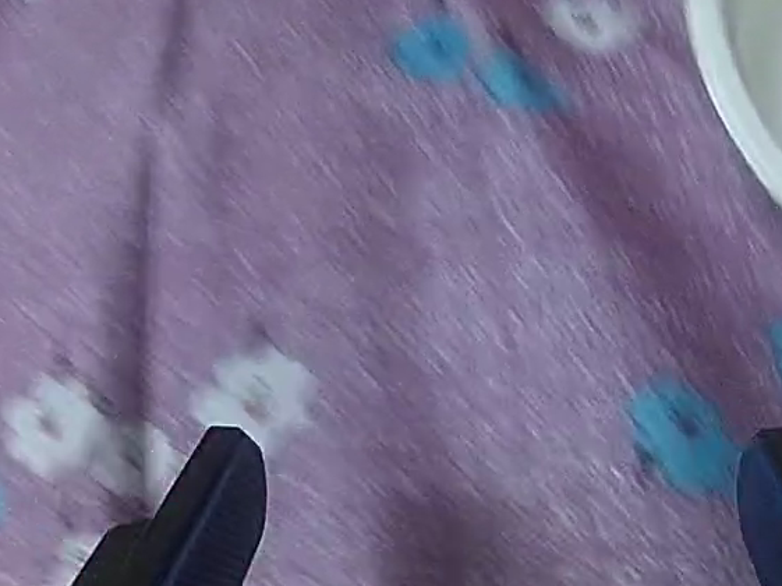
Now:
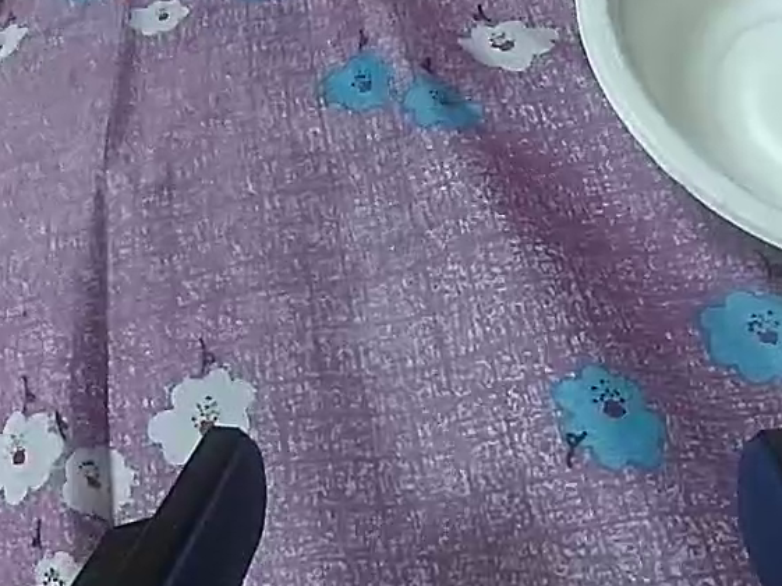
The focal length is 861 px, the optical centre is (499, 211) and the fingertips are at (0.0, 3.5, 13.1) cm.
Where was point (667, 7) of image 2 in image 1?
[762, 4]
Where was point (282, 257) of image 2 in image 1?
[343, 231]
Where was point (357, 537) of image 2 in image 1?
[411, 539]
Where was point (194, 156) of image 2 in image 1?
[250, 112]
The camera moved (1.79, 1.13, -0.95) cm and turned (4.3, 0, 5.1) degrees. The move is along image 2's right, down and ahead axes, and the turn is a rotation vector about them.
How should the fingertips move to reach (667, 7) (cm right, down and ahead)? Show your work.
Match in image 1: (762, 4)
Lens distortion: too large to triangulate
Depth by eye ≈ 21.4 cm
Right of the camera ≈ 4.3 cm
Down from the camera ≈ -5.2 cm
Offset = (right, down, depth) − fingertips = (4.3, -5.2, 21.4) − (0.0, 3.5, 13.1) = (4.3, -8.7, 8.3) cm
Between the fingers? no
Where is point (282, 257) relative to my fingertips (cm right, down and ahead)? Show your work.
Match in image 1: (343, 231)
Lens distortion: small
Corrected for the turn = (343, 231) rotated by (-4.3, 0, -5.1) degrees = (347, 310)
Shift in x = 347 − 282 = 65 px
Pixels from centre = 347 − 499 = -152 px
Depth = (focal length × move right − pixels from centre × move ahead) / shift = (861 × 1.79 − (-152) × (-0.95)) / 65 = (1541.19 − 144.4) / 65 = 1396.79 / 65 = 21.5 cm
Right of the camera = (x − centre x) × depth / focal length = (282 − 499) × 21.5 / 861 = -5.4 cm
Down from the camera = (y − centre y) × depth / focal length = (257 − 211) × 21.5 / 861 = 1.1 cm
Offset = (right, down, depth) − fingertips = (-5.4, 1.1, 21.5) − (0.0, 3.5, 13.1) = (-5.4, -2.4, 8.4) cm
Between the fingers? no
